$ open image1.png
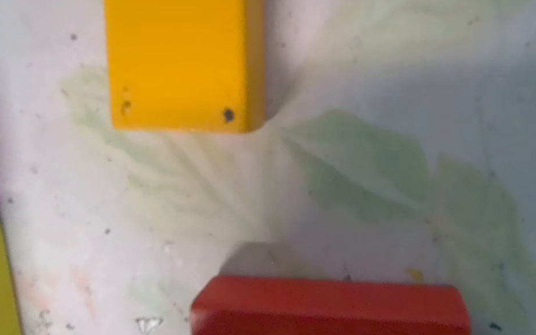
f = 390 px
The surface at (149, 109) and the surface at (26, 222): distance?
approx. 5.6 cm
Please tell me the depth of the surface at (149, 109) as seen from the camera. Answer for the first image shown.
approx. 8.1 cm
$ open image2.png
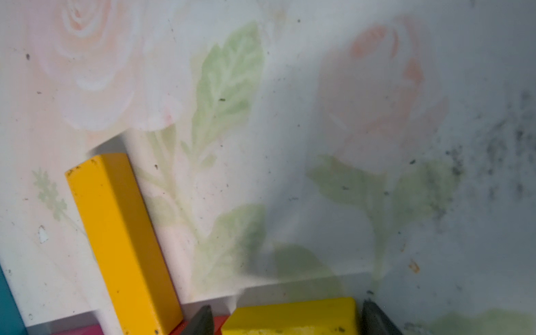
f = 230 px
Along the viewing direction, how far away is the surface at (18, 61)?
approx. 15.2 cm
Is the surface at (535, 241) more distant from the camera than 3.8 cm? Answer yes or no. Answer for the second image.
yes
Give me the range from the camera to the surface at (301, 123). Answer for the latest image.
approx. 9.2 cm
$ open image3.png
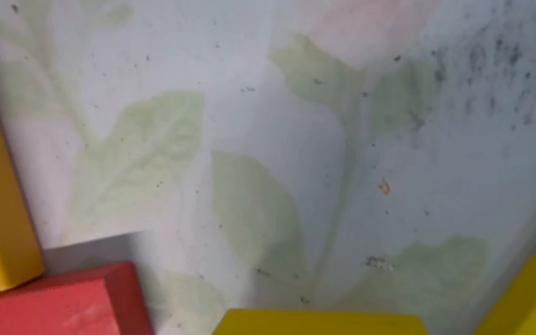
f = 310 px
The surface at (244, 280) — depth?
approx. 10.5 cm
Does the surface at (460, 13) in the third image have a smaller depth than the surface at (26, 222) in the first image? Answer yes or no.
yes
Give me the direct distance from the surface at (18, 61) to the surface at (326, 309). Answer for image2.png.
approx. 22.0 cm
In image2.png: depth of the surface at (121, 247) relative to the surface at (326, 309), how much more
approx. 2.6 cm
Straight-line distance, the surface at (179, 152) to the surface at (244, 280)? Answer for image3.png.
approx. 4.5 cm
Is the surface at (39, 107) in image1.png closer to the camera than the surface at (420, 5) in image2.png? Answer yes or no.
no
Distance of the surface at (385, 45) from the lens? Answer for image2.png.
approx. 7.9 cm
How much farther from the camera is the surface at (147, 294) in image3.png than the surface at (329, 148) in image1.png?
2.1 cm
